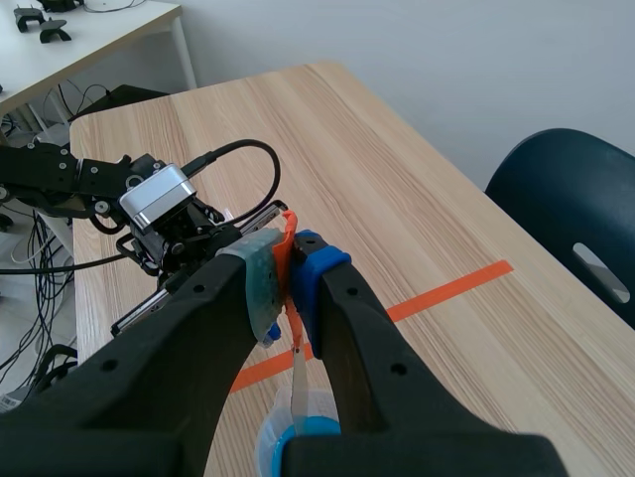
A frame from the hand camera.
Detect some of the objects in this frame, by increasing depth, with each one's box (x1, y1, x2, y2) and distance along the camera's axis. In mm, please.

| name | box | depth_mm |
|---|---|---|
| orange tape strip | [230, 260, 513, 393] | 434 |
| dark blue chair | [486, 129, 635, 328] | 584 |
| white table | [0, 0, 196, 254] | 938 |
| black plastic part | [40, 20, 71, 44] | 1025 |

